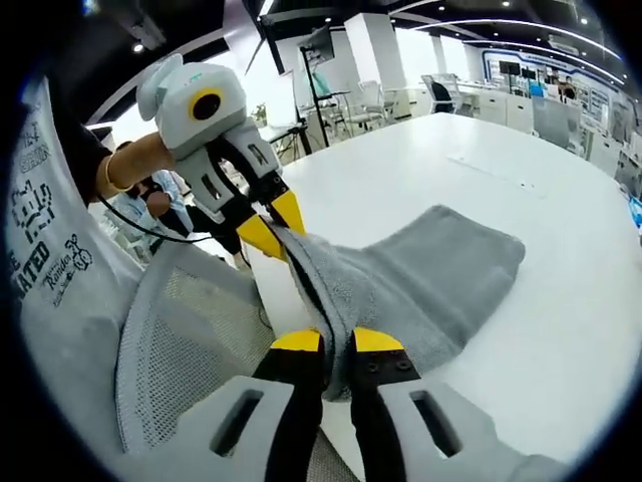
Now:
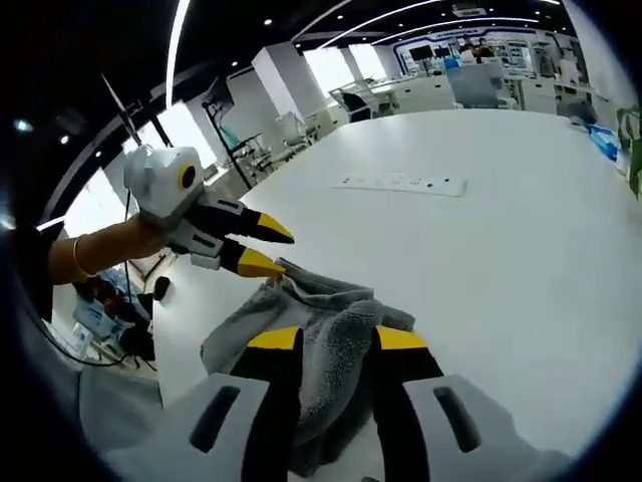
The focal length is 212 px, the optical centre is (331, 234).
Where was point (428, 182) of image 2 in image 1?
[522, 182]
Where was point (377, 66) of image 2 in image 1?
[463, 64]
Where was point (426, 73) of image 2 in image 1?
[509, 89]
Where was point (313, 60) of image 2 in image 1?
[403, 39]
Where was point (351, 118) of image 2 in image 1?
[435, 108]
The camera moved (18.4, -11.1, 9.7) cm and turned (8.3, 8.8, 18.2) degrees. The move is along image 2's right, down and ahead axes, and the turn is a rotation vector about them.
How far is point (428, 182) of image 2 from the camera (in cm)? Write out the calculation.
Same point in image 1: (522, 182)
Lens distortion: too large to triangulate
Depth by eye ≈ 34.0 cm
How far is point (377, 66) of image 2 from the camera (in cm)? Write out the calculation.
Same point in image 1: (463, 64)
Lens distortion: too large to triangulate
Depth by eye ≈ 491.8 cm
